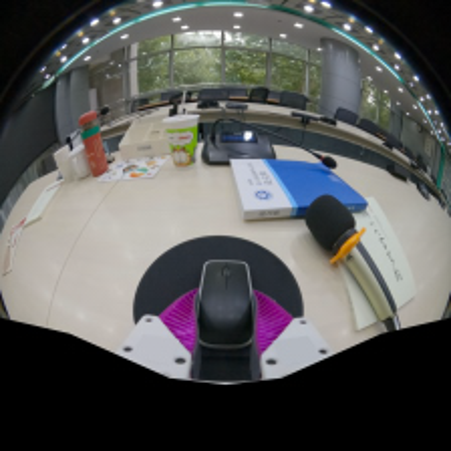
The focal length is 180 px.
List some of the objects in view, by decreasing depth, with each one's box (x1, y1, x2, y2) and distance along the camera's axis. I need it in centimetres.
1. black office chair: [280, 91, 308, 111], 229.1 cm
2. black office chair: [250, 87, 270, 103], 226.8 cm
3. black office chair: [197, 89, 230, 101], 222.5 cm
4. black office chair: [334, 107, 358, 125], 218.7 cm
5. beige box: [119, 117, 171, 159], 50.2 cm
6. colorful sticker sheet: [99, 155, 169, 181], 45.4 cm
7. red bottle: [79, 111, 109, 177], 40.7 cm
8. black conference microphone: [209, 119, 336, 169], 38.8 cm
9. green and white cup: [163, 115, 199, 167], 35.9 cm
10. blue and white book: [230, 159, 366, 219], 32.7 cm
11. black round mouse pad: [133, 236, 304, 322], 22.2 cm
12. black conference microphone: [306, 195, 401, 330], 21.4 cm

